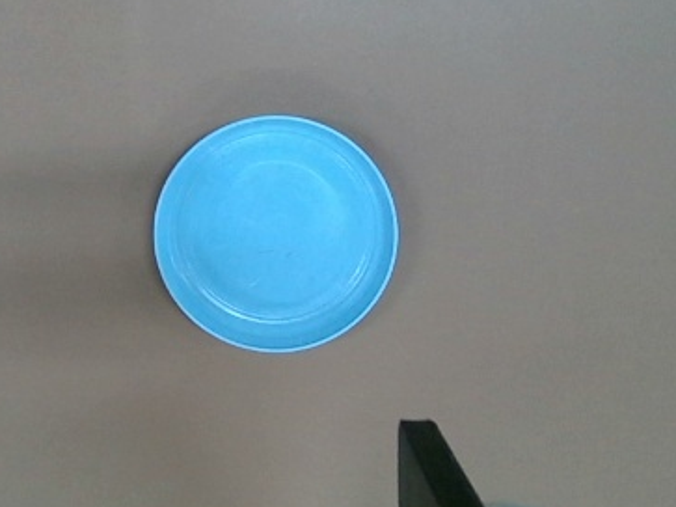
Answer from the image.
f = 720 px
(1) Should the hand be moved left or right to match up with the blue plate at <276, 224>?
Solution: Right.
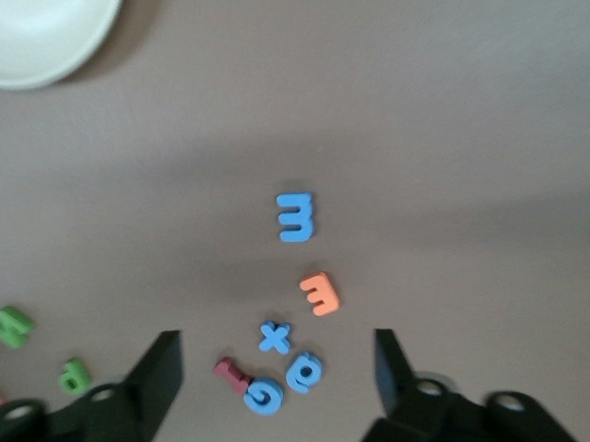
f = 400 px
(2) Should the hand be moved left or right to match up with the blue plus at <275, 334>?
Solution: Left.
